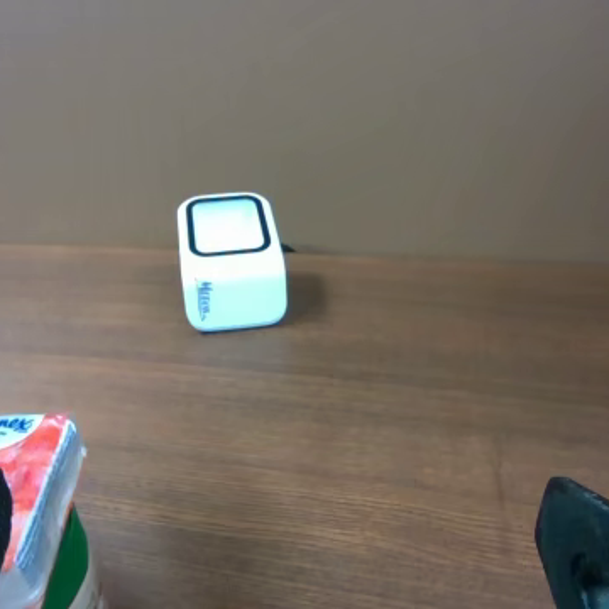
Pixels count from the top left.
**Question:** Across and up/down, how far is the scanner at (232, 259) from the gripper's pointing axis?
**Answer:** Left by 38mm, down by 91mm.

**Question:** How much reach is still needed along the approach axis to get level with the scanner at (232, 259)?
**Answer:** About 374mm.

